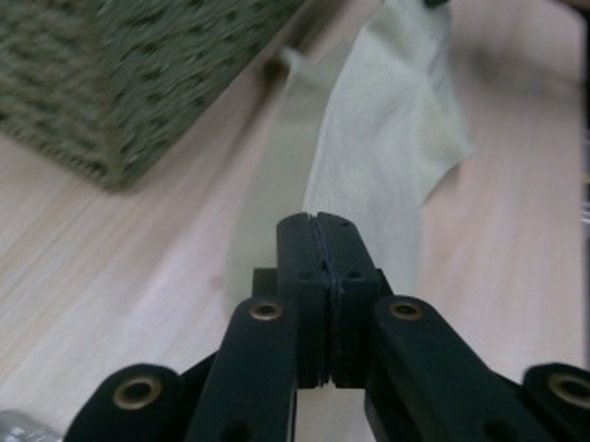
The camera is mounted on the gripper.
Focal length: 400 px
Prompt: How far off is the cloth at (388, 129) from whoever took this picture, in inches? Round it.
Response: 8 in

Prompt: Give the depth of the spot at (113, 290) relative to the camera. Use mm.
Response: 138 mm

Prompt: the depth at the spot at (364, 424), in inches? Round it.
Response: 5 in

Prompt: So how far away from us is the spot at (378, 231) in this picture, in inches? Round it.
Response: 7 in

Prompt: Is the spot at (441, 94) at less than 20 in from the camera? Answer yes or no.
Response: yes

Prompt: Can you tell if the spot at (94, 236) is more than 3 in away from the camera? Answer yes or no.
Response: yes

